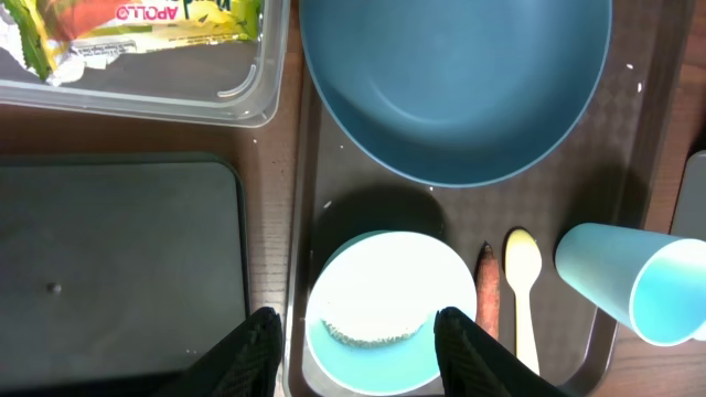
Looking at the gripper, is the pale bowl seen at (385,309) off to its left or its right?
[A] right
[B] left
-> A
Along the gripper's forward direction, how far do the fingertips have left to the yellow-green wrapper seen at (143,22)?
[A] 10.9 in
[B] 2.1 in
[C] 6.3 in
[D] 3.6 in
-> C
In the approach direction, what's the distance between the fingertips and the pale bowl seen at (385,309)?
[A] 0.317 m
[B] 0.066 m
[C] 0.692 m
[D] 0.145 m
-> D
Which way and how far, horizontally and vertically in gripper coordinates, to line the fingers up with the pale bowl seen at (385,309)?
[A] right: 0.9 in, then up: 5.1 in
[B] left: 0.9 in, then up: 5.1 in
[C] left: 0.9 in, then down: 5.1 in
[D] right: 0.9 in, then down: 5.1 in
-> D
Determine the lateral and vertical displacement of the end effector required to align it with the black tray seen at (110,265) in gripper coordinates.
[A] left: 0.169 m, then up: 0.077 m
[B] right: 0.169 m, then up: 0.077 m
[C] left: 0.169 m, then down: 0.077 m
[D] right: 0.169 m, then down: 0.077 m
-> C
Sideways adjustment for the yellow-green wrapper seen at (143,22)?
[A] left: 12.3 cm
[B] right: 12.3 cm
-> A
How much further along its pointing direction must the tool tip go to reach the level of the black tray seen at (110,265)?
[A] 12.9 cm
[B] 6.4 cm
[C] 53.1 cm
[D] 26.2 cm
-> A
